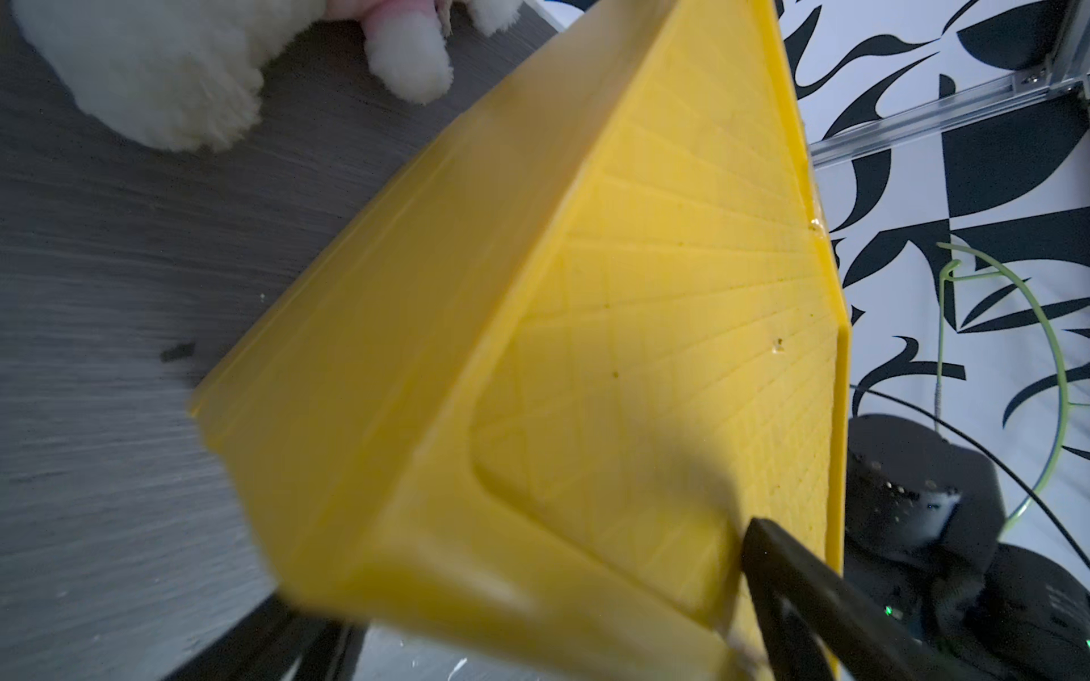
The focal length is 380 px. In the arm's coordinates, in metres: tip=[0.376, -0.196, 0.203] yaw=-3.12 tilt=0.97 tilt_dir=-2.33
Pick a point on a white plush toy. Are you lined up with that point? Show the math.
White plush toy: at (156, 64)
Where the gripper would land, going straight down: (329, 458)
Offset right in the image ~ -0.086 m
Offset up in the image ~ 0.144 m
Image right, in the arm's axes = (cos(yaw), sin(yaw)) = (cos(-3.12), sin(-3.12)) = (-1.000, -0.022)
Image up, in the arm's axes = (-sin(yaw), cos(yaw)) = (0.022, -1.000)
Move = offset right * image right + offset up * image up = -0.086 * (-1.000, -0.022) + 0.144 * (0.022, -1.000) = (0.089, -0.142) m
Goal = tip + move = (0.376, -0.196) + (0.089, -0.142) = (0.465, -0.338) m
Distance to move = sqrt(0.089**2 + (-0.142)**2) = 0.168 m
Lined up (within 0.02 m)? 0.168 >= 0.02, so no
